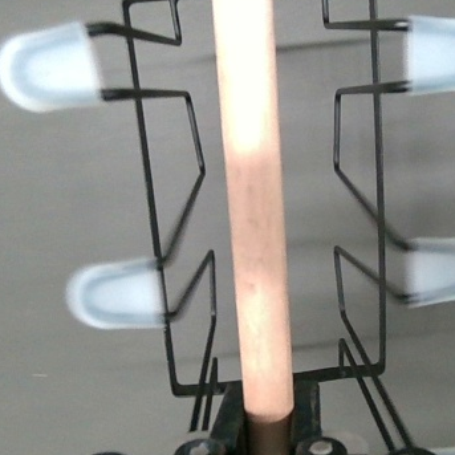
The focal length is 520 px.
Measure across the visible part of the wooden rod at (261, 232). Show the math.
Physical size ≈ 1.3 cm
Endpoints: (231, 235), (284, 231)
Size in pixels = √((284 - 231)² + (235 - 231)²) = 53 px
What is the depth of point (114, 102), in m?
0.382
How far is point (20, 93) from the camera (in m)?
0.148
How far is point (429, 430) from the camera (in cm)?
44.4
